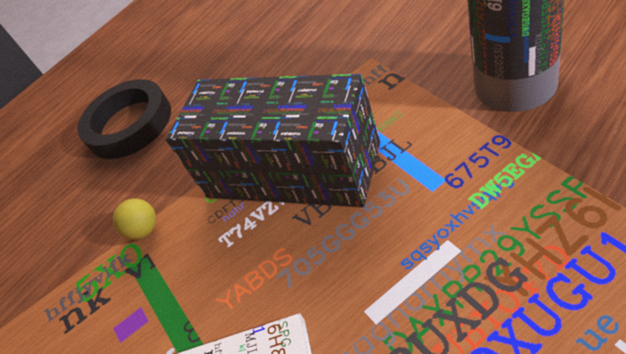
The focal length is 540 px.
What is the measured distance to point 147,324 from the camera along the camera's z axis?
0.471 m

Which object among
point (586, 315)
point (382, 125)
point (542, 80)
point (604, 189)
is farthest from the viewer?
point (382, 125)

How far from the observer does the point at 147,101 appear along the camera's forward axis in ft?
2.220

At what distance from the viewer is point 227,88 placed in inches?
19.71

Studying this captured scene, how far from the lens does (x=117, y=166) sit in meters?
0.618

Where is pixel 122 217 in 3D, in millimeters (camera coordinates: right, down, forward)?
(-178, 38, 508)

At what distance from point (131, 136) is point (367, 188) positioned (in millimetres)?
283

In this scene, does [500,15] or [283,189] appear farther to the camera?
[283,189]

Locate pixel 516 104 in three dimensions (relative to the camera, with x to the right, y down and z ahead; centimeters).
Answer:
(18.6, -6.6, 49.8)

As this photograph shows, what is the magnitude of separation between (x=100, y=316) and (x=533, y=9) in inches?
17.65

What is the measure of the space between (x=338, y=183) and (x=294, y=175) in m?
0.040

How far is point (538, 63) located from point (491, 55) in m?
0.040

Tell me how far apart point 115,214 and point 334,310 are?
0.757 ft

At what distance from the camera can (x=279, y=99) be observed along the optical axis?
46.9cm

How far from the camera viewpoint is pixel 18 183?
650 mm

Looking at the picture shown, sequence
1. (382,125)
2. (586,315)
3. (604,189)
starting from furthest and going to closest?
(382,125), (604,189), (586,315)

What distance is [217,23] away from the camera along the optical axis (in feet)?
2.465

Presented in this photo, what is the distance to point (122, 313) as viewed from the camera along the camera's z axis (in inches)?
19.11

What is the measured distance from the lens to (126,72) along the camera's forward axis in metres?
0.737

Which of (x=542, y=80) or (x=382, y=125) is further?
(x=382, y=125)

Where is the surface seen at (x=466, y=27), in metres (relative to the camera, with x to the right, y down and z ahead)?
(0.169, -0.164, 0.599)

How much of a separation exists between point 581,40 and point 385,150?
0.741 ft
